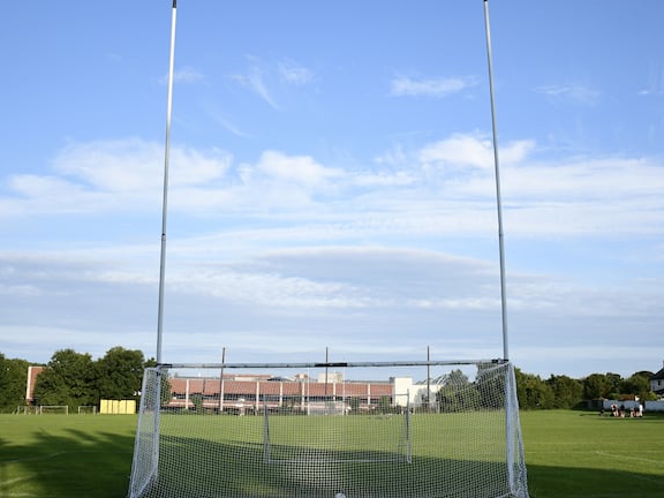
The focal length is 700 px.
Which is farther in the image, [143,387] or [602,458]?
[602,458]

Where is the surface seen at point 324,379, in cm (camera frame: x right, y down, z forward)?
(-16, 278, 1478)

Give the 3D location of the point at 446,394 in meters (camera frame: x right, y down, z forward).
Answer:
(2.44, 3.11, 14.82)

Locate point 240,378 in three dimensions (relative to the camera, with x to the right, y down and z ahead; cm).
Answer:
(-202, 287, 1536)

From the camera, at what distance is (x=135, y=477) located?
11504 mm

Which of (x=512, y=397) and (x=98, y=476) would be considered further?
(x=98, y=476)

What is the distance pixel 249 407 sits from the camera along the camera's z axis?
15629 millimetres

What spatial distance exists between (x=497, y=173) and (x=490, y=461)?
695 centimetres

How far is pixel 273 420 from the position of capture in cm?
1540

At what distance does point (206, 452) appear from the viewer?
16.9 meters

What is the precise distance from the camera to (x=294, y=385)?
15014 mm

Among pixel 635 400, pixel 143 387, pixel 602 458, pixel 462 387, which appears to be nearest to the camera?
pixel 143 387

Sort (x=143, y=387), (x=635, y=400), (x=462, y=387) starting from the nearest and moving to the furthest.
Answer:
(x=143, y=387) < (x=462, y=387) < (x=635, y=400)

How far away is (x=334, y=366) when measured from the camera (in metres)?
12.9

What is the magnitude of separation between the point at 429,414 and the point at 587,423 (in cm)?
3149

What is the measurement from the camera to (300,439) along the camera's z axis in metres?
15.6

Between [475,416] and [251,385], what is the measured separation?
16.5ft

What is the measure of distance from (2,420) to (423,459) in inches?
1419

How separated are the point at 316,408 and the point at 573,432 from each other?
2121 cm

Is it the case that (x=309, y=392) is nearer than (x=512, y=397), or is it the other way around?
(x=512, y=397)

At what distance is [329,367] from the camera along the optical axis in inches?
515

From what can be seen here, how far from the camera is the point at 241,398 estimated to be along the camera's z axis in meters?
15.7

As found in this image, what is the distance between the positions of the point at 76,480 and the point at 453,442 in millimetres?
8986
